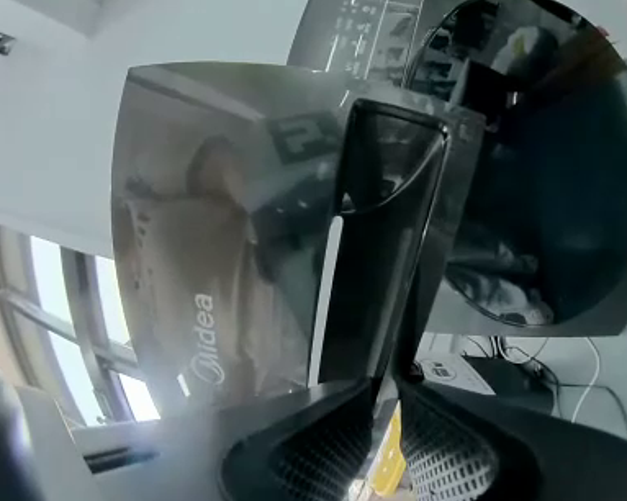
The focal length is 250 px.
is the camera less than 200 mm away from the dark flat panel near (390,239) Yep
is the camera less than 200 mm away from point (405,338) Yep
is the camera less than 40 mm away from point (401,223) Nope
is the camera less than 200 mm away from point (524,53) Nope
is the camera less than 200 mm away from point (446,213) Yep
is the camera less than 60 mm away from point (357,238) Nope
